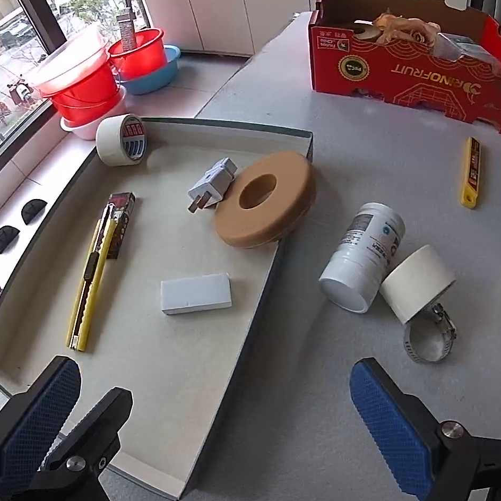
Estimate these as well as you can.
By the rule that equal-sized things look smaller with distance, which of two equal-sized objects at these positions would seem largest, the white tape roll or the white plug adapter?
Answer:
the white tape roll
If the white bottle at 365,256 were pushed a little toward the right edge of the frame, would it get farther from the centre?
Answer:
yes
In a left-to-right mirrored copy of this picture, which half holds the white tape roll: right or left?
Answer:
left
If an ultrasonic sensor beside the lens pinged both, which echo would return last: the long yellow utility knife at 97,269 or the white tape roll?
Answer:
the long yellow utility knife
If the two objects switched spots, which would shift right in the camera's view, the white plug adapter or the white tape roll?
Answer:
the white plug adapter
